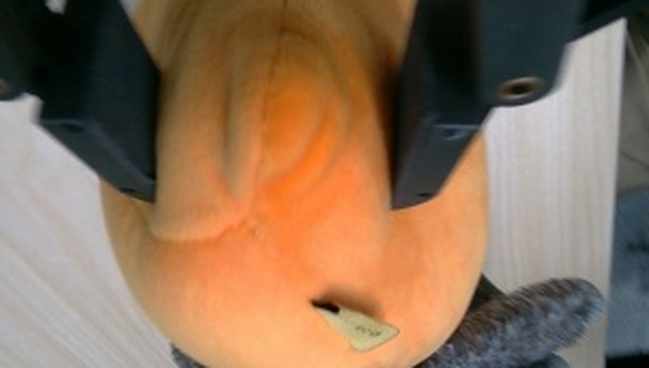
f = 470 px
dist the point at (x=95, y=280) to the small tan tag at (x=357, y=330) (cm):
19.7
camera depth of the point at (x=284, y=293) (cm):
8.7
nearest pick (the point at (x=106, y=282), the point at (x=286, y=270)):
point at (x=286, y=270)
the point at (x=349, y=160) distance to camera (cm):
8.2
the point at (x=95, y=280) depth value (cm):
24.1
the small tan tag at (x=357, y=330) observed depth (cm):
9.1
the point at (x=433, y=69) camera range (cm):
6.9
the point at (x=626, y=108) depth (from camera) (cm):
30.9
